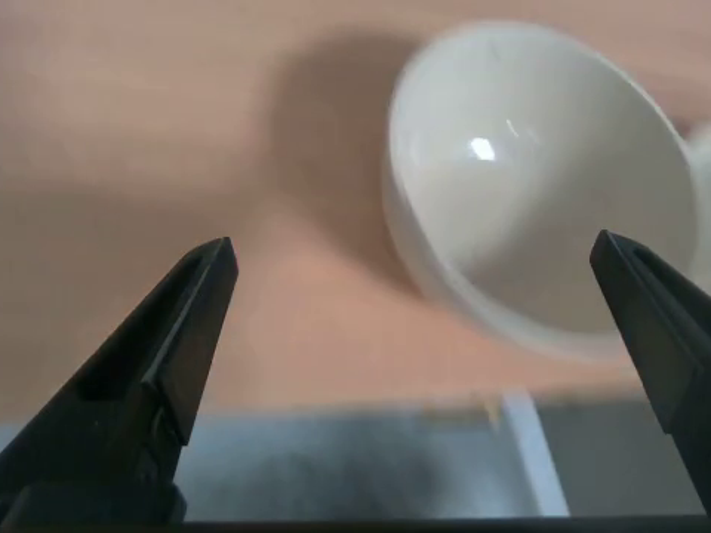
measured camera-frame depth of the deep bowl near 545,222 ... 8.7 in
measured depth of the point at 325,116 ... 8.7 in
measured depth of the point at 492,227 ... 8.8 in
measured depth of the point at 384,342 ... 7.5 in
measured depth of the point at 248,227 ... 7.5 in
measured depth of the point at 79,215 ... 6.9 in
